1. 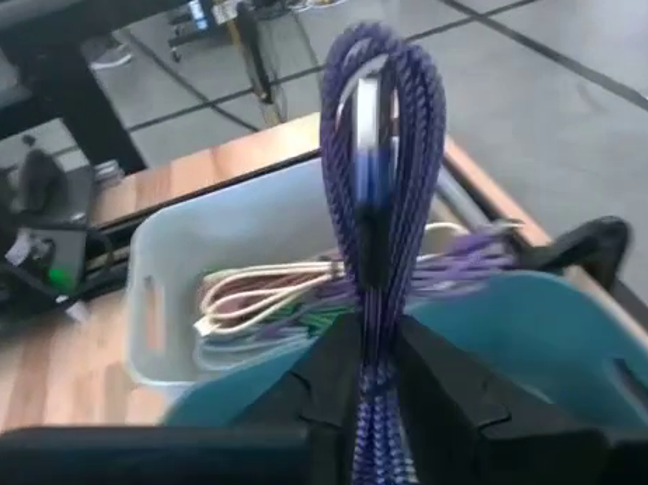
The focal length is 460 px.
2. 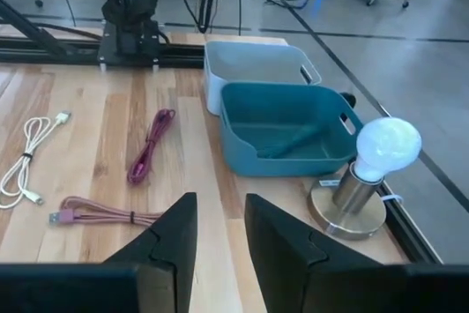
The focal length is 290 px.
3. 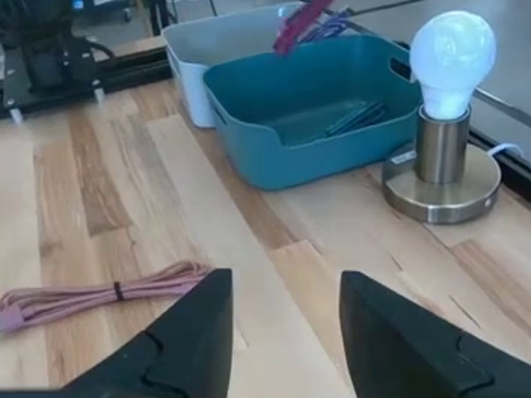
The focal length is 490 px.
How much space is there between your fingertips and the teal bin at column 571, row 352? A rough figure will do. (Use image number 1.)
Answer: 6 inches.
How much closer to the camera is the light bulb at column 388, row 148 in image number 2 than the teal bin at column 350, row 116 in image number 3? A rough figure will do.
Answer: 9 inches.
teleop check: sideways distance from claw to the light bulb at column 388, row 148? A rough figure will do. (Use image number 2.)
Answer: Right 7 inches.
